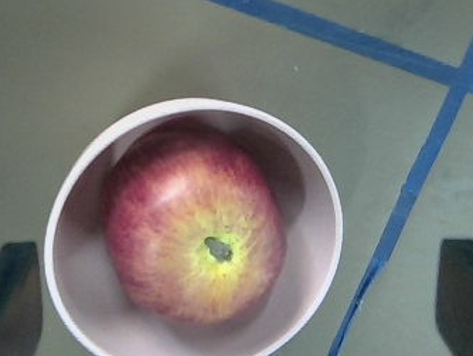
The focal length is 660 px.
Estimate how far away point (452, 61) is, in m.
0.32
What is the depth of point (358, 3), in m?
0.30
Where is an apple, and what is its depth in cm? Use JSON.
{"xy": [194, 224], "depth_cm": 24.7}
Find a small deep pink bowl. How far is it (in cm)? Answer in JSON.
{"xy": [135, 341], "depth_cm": 27.4}
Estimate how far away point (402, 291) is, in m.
0.35
